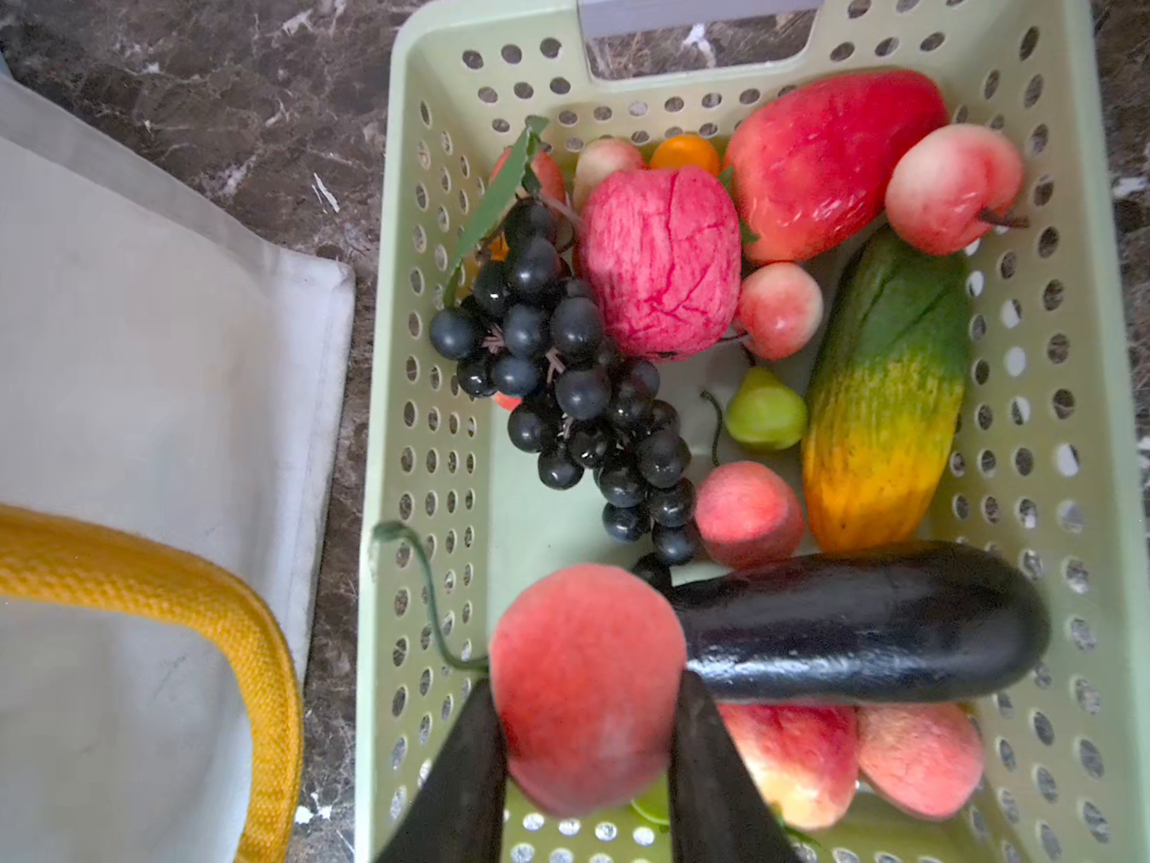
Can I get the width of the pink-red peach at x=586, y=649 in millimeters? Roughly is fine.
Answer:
32
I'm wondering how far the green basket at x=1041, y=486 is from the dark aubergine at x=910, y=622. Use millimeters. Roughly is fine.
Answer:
60
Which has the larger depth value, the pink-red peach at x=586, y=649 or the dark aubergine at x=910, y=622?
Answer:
dark aubergine
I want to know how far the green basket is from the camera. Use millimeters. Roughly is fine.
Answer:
152
